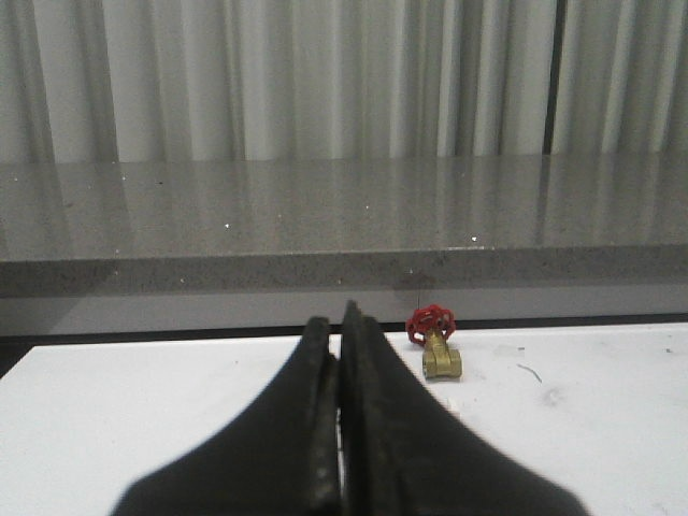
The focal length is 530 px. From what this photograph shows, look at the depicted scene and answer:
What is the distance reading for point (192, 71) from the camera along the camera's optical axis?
1.09 m

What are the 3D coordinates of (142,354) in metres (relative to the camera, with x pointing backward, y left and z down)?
(-0.552, 0.211, 0.125)

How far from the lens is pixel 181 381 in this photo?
19.77 inches

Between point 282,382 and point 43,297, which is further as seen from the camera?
point 43,297

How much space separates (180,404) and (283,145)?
0.81 meters

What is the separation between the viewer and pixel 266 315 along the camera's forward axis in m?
0.59

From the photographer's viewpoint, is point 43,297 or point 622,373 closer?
point 622,373

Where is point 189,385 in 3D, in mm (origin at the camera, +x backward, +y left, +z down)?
(-494, 145, 141)

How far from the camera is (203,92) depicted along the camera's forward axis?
111.1 cm

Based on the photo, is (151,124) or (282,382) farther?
(151,124)

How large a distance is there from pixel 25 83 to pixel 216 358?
2.948 ft

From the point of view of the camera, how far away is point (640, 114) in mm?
1212

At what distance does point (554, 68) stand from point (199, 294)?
947 millimetres

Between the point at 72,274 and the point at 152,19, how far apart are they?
72.0 centimetres

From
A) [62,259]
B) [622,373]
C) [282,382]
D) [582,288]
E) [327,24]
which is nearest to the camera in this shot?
[282,382]

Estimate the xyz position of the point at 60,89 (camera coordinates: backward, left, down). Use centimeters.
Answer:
(-109.2, 58.4, -29.7)

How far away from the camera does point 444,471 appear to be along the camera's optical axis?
0.06 meters

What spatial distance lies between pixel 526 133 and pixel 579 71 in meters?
0.17

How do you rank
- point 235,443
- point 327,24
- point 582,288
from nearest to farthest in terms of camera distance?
point 235,443
point 582,288
point 327,24

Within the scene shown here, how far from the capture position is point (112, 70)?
3.520 feet

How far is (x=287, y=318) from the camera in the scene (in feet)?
1.94

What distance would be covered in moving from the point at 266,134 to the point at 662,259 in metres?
0.81

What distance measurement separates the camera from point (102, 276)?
1.845 ft
